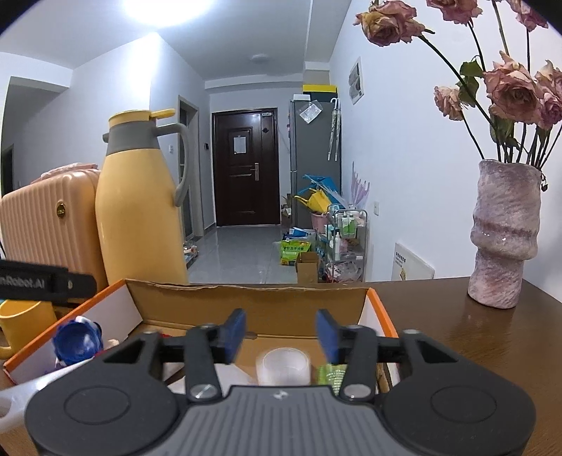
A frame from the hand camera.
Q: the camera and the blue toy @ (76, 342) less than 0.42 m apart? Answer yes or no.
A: yes
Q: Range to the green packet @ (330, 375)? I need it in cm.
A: 20.6 cm
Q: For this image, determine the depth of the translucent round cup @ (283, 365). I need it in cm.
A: 23.6 cm
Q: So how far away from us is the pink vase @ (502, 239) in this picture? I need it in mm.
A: 294 mm
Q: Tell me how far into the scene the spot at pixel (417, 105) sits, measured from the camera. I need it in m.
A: 0.930 m
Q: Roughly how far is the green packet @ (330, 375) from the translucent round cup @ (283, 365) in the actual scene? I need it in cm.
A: 5.0 cm
